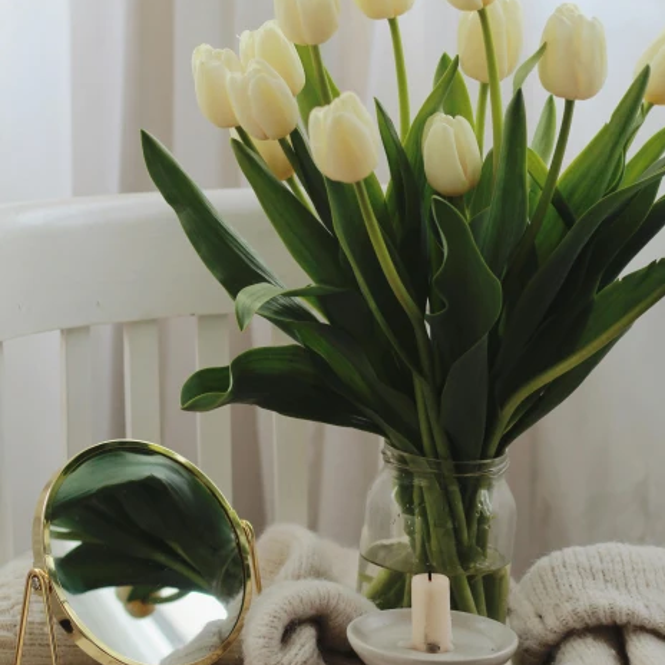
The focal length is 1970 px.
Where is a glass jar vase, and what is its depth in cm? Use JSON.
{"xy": [439, 532], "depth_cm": 119.9}
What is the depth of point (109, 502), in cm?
126.5
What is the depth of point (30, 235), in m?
1.479
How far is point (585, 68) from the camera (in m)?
1.108
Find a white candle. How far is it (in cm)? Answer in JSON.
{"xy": [430, 612], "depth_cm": 111.1}
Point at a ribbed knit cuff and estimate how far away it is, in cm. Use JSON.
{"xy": [601, 596], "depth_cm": 119.6}
